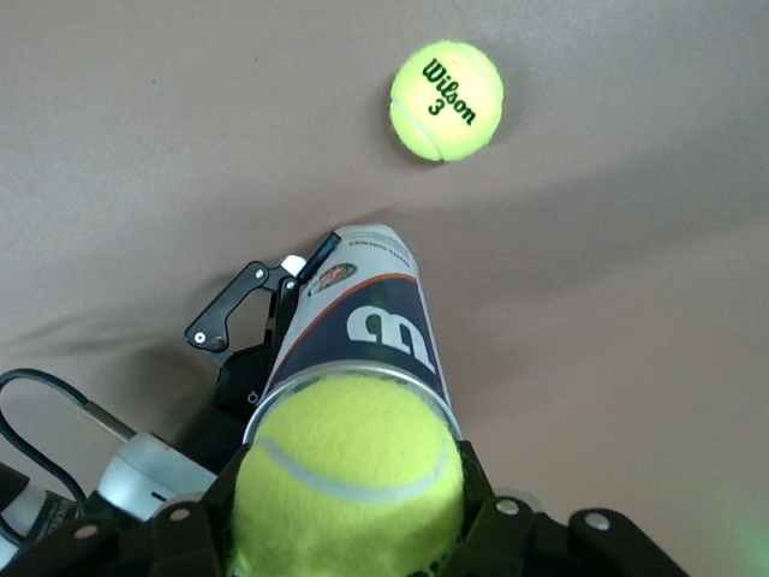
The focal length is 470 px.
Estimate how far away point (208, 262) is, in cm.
35.1
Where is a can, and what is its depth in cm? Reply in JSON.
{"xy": [362, 321], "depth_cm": 17.5}
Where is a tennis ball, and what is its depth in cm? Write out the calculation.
Position in the image: (447, 90)
Edges: (446, 40), (446, 160)
Size in the image = 160 - 40 = 120 px
Real size ≈ 6.7 cm
Distance from the camera = focal length × real size / size in the image = 470 × 6.7 / 120 = 26.2 cm
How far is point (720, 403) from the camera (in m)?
0.40
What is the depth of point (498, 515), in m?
0.11
